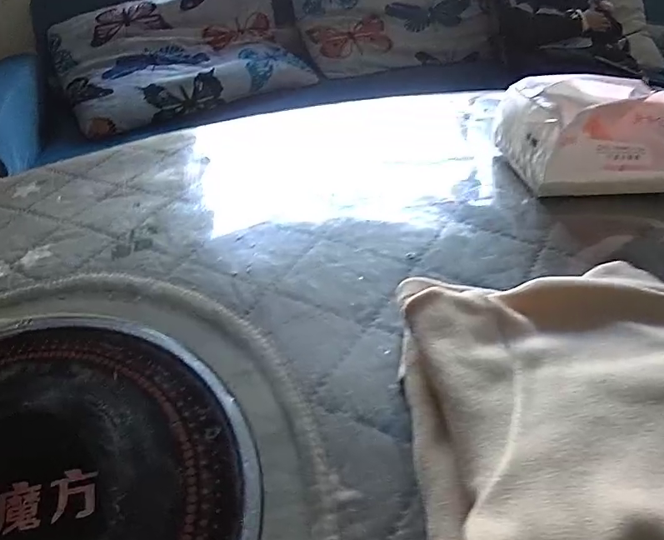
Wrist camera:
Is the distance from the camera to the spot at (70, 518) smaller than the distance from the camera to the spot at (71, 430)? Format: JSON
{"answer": true}
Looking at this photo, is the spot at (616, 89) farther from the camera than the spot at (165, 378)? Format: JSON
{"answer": true}
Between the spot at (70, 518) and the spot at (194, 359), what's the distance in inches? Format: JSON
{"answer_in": 3.6}
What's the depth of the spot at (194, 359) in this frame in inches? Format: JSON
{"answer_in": 10.7}
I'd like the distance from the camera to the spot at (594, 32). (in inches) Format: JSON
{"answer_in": 62.2}
